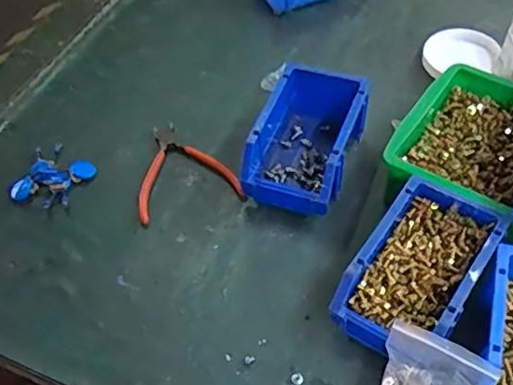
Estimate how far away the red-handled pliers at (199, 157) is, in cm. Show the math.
Edges: (137, 197), (246, 197)
Actual span parallel to the image plane ≈ 13.2 cm
Apparent span = 246 − 137 = 109 px
Focal length ≈ 550 px
Depth = focal length × actual span ÷ apparent span = 550 × 13.2 ÷ 109 = 66.6 cm
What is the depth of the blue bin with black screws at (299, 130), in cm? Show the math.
Edges: (328, 72), (276, 208)
Actual span parallel to the image plane ≈ 16.7 cm
Apparent span = √((328 − 276)² + (208 − 72)²) = 146 px
Depth = focal length × actual span ÷ apparent span = 550 × 16.7 ÷ 146 = 62.9 cm
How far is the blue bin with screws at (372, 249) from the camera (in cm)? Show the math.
Edges: (457, 196), (370, 349)
Actual span parallel to the image plane ≈ 16.9 cm
Apparent span = √((457 − 370)² + (349 − 196)²) = 176 px
Depth = focal length × actual span ÷ apparent span = 550 × 16.9 ÷ 176 = 52.8 cm
